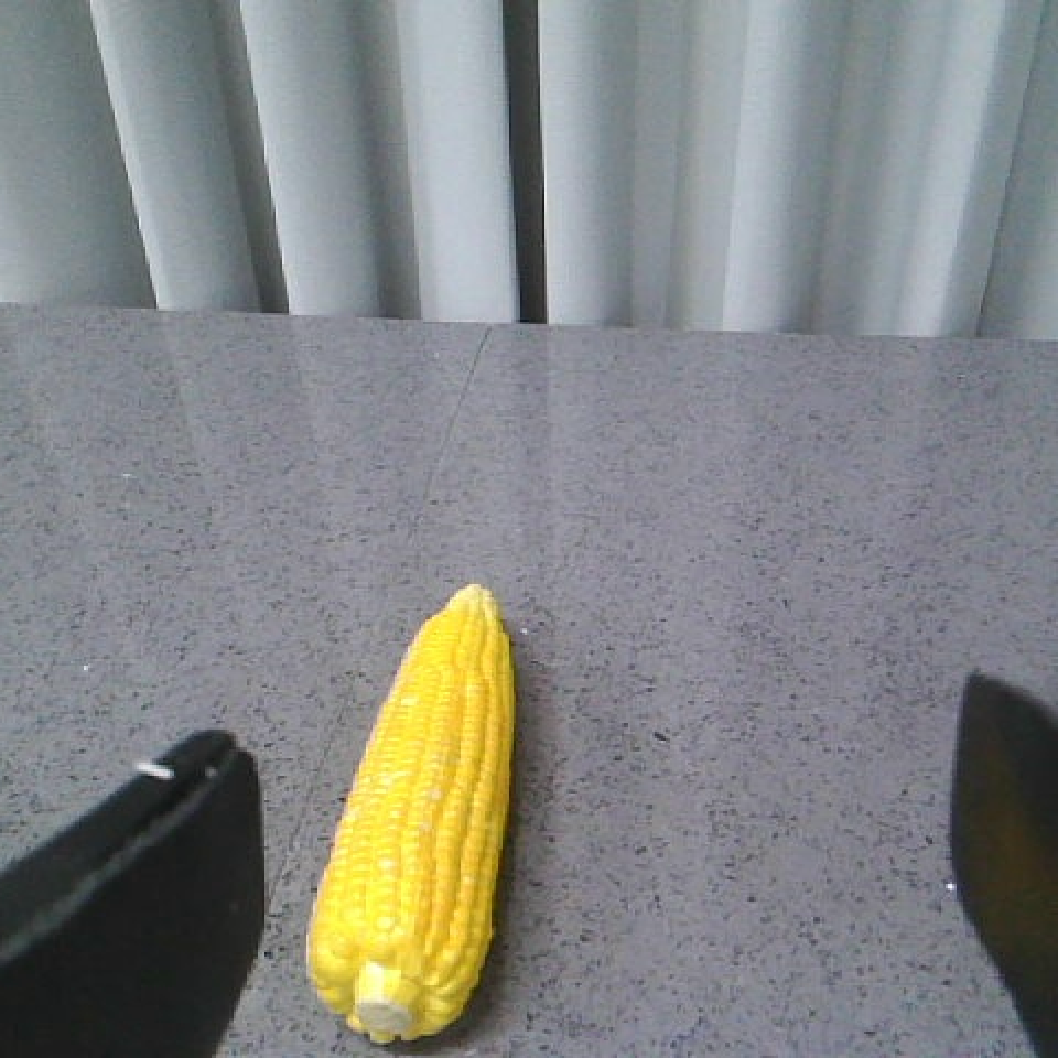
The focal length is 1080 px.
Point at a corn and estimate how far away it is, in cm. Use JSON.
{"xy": [402, 924], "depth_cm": 29.1}
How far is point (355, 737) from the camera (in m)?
0.411
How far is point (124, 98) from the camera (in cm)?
65.0
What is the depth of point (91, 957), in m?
0.082
